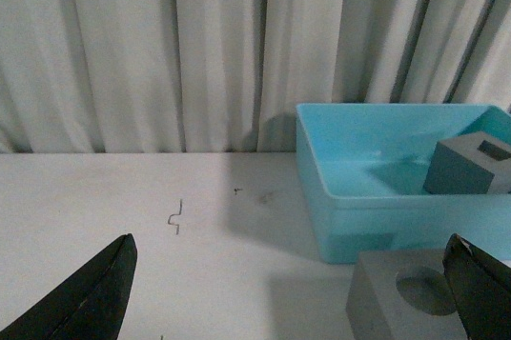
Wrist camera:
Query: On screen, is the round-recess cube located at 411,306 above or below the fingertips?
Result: below
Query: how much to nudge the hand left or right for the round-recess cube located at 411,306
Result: 118 mm right
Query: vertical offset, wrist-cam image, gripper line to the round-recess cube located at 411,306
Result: 176 mm down
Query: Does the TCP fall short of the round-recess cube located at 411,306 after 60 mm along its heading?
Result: yep
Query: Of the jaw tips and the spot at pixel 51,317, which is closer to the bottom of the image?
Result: the spot at pixel 51,317
